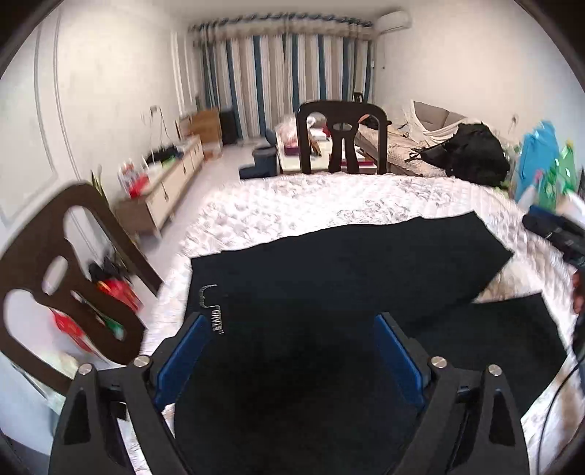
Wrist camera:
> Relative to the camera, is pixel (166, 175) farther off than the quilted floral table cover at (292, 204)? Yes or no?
Yes
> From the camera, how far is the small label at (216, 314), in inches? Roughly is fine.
10 inches
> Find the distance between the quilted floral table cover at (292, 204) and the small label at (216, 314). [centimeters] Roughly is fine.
27 centimeters
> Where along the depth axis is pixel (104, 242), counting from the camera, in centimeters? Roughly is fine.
117 centimeters
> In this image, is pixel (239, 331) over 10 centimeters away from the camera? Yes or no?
Yes
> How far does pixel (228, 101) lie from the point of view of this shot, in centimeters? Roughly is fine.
322 centimeters
